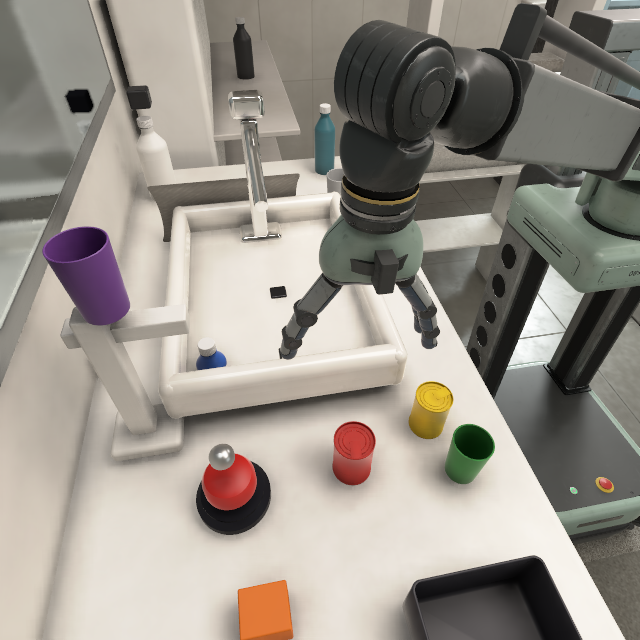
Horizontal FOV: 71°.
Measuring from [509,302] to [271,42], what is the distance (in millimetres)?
2277

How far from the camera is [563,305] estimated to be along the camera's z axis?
221.7cm

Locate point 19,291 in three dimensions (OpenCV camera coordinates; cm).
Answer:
(-35.6, -3.4, 52.6)

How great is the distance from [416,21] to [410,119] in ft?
4.927

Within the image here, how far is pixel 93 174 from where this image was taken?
87.2 centimetres

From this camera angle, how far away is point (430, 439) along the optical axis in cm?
67.2

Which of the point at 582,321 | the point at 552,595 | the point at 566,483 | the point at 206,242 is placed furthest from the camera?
the point at 582,321

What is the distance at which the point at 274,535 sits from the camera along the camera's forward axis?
575 mm

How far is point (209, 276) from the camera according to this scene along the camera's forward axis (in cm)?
86.3

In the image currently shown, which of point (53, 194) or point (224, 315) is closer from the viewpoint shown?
point (53, 194)

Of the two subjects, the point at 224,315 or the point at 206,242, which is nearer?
the point at 224,315

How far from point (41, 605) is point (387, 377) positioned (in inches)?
20.29

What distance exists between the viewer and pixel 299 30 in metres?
2.590

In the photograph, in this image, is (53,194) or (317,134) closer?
(53,194)

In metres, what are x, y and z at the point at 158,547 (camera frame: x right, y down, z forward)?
(-0.205, 0.289, 0.564)

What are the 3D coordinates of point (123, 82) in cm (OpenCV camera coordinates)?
(-53.8, -65.1, 121.6)

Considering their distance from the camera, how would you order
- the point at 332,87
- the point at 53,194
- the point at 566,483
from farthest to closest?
the point at 332,87, the point at 566,483, the point at 53,194

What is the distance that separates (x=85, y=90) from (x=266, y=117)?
67.0 cm

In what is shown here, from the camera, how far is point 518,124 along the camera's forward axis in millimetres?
345

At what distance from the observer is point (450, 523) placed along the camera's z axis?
1.922 feet

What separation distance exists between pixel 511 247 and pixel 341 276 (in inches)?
35.44

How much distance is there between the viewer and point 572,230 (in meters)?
0.802

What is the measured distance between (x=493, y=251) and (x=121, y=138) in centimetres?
177.2
